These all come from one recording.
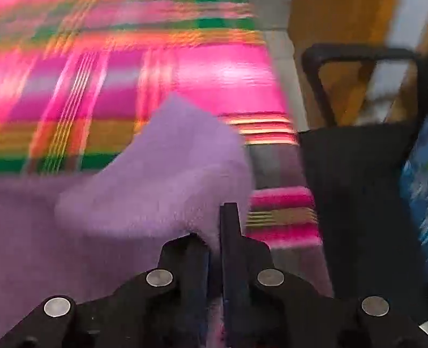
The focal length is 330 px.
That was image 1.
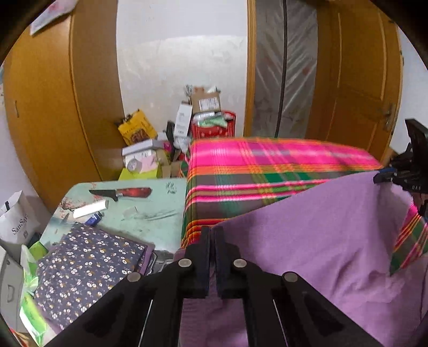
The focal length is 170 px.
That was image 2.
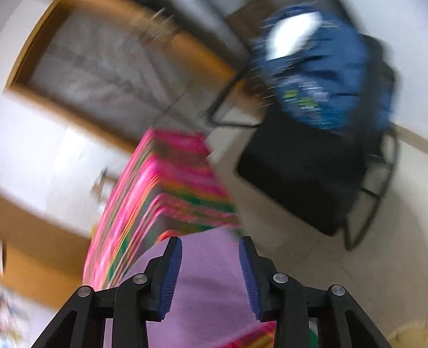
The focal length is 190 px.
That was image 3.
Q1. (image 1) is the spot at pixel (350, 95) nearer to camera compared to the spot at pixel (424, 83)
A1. no

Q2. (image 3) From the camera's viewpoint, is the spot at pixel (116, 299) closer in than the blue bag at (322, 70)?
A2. yes

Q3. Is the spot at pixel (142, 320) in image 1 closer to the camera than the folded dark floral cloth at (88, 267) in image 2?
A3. yes

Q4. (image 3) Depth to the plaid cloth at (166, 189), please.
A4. roughly 11.1 in

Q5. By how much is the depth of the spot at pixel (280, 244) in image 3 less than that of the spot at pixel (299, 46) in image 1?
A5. 22.6 in

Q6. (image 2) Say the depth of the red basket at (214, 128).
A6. roughly 37.7 in

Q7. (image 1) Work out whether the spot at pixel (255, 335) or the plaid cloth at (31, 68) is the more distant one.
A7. the plaid cloth at (31, 68)

